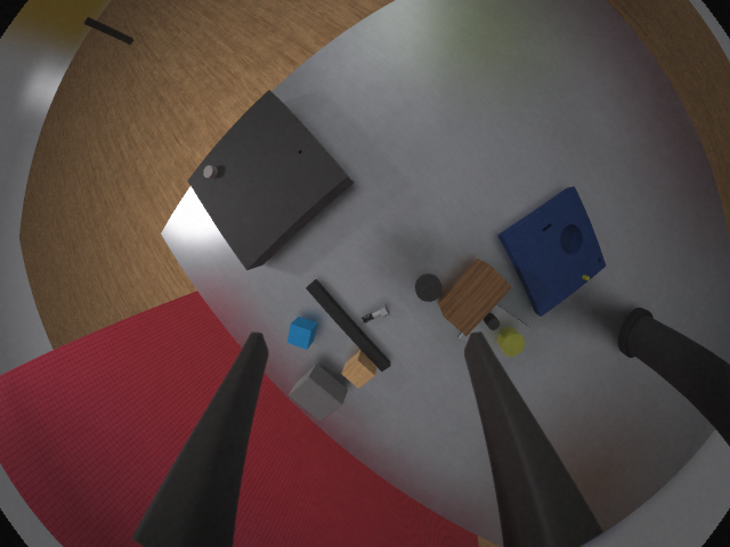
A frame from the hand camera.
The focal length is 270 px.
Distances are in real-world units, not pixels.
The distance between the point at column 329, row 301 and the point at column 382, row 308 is 3 inches.
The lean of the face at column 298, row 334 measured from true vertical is 89°.
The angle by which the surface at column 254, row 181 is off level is 0°.
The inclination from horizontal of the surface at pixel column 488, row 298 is 0°.
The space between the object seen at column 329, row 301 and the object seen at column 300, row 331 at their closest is 1 inch.
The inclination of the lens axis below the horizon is 77°.
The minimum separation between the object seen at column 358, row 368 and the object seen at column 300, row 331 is 2 inches.
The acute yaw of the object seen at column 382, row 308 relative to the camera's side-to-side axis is 30°.
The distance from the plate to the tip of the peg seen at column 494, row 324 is 1 inch.
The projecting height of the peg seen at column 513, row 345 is 1 inch.
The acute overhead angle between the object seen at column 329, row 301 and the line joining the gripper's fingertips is 48°.
